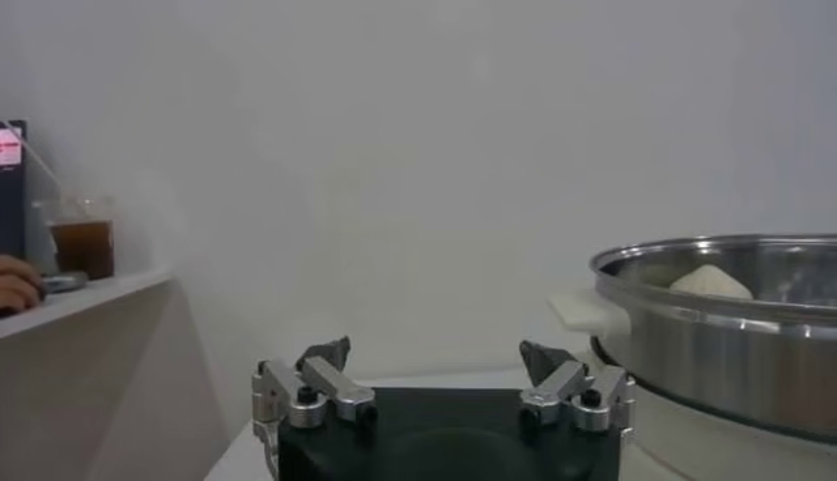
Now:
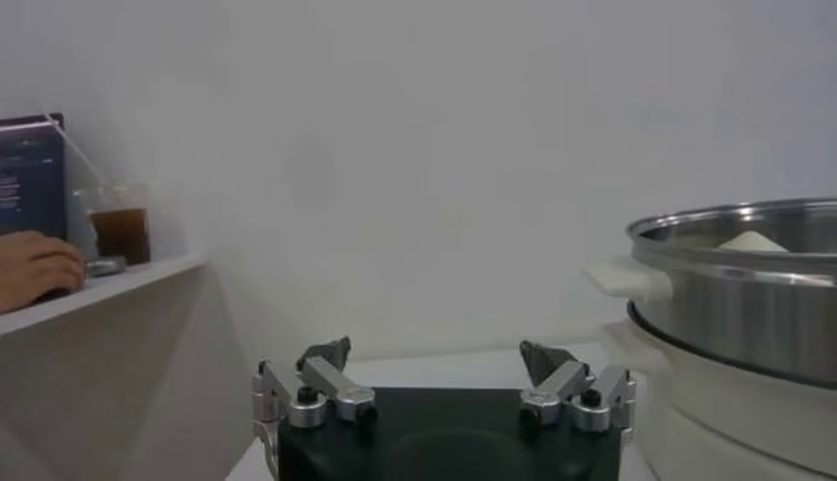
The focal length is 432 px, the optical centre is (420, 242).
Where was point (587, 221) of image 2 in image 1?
[558, 245]
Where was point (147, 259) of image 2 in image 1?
[110, 274]
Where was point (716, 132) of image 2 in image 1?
[681, 162]
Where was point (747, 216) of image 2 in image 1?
[705, 249]
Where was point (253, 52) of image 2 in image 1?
[227, 67]
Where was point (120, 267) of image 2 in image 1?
[81, 282]
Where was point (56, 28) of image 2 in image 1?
[21, 32]
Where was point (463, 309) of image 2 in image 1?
[435, 329]
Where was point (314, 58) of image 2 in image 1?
[290, 75]
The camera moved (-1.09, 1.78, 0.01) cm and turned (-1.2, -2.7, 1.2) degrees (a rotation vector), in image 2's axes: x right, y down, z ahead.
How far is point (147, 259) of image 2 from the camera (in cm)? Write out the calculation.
Same point in image 1: (110, 274)
Lens distortion: small
With the camera's turn undone = (110, 274) rotated by (1.2, 2.7, -1.2) degrees = (141, 270)
Shift in y = 270 − 259 = 11 px
Pixels from centre = 270 − 242 = 28 px
Depth = (focal length × move down − pixels from centre × move ahead) / shift = (432 × 1.78 − 28 × 0.01) / 11 = (768.96 − 0.28) / 11 = 768.68 / 11 = 69.9 cm
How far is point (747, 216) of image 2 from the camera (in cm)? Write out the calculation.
Same point in image 1: (705, 249)
Lens distortion: small
With the camera's turn undone = (705, 249) rotated by (1.2, 2.7, -1.2) degrees = (735, 234)
Shift in y = 234 − 216 = 18 px
Pixels from centre = 234 − 242 = -8 px
Depth = (focal length × move down − pixels from centre × move ahead) / shift = (432 × 1.78 − (-8) × 0.01) / 18 = (768.96 − (-0.08)) / 18 = 769.04 / 18 = 42.7 cm
